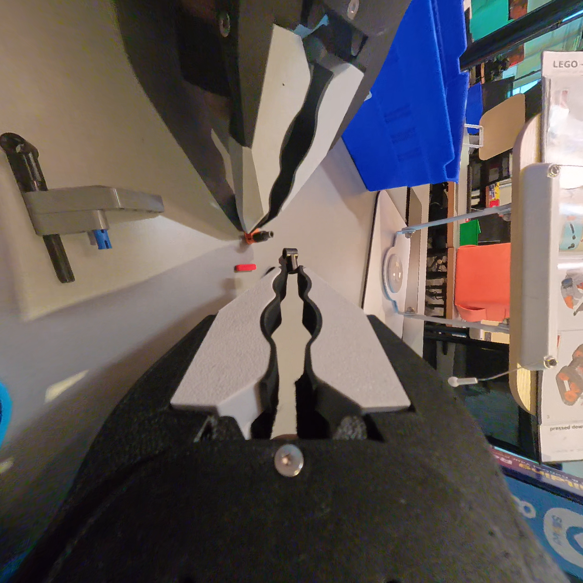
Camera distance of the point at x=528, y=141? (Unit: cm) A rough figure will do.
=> It's roughly 26 centimeters from the lens.
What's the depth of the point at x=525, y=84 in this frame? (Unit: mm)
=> Roughly 3905 millimeters.
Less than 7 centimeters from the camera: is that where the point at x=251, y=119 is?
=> no
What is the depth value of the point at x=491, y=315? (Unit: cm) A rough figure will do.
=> 147 centimeters, roughly.
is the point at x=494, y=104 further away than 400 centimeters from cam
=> no
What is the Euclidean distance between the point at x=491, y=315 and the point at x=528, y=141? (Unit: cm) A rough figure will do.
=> Close to 157 centimeters.
